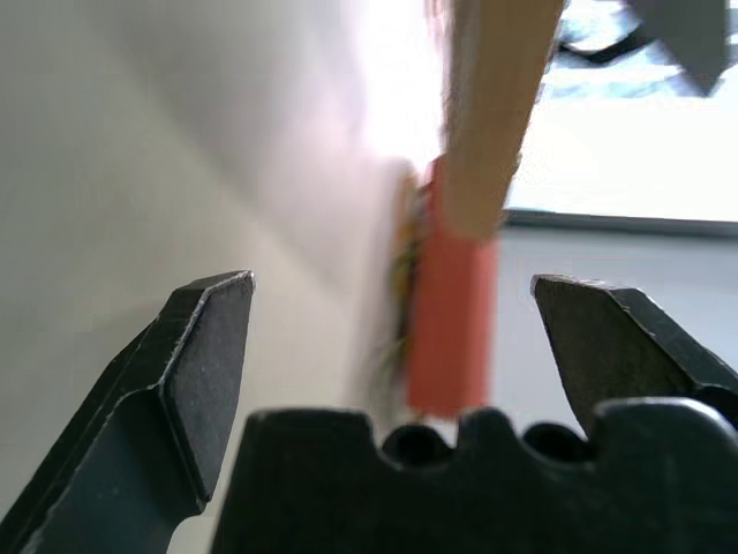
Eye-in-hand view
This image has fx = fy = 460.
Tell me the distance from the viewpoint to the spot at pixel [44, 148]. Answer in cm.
roughly 8.0 centimeters
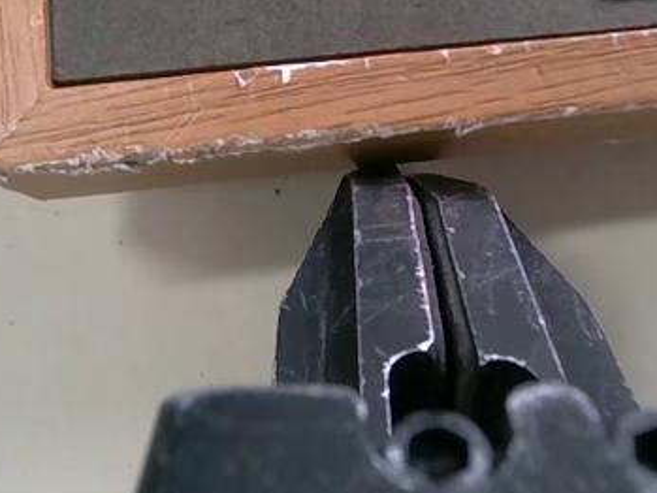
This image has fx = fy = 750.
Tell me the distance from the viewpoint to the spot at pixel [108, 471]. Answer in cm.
roughly 11.5 centimeters
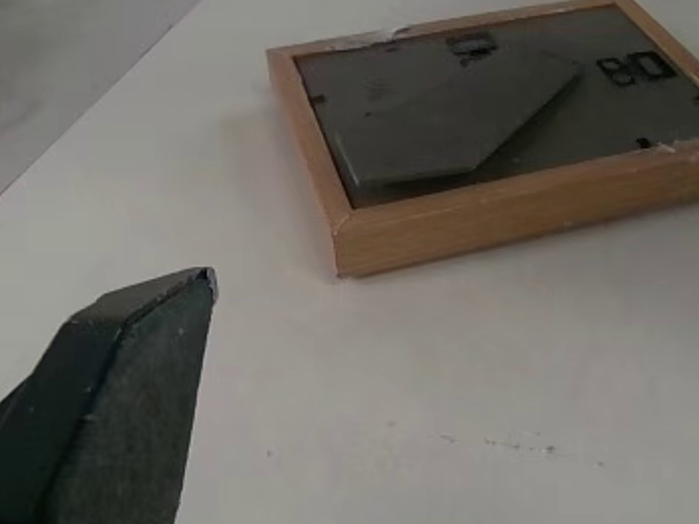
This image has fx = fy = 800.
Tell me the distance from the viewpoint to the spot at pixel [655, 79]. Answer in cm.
roughly 28.8 centimeters
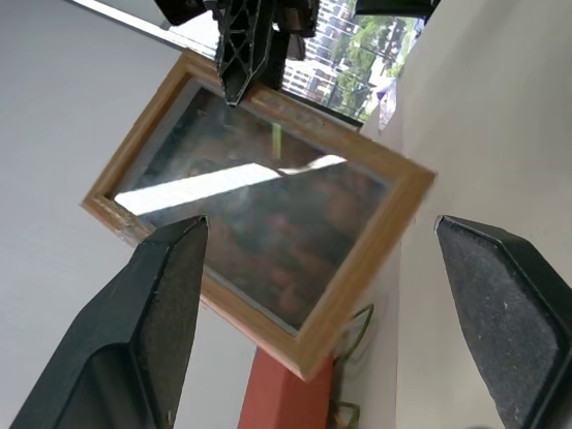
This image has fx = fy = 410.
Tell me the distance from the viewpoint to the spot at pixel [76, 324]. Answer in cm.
roughly 6.5 centimeters
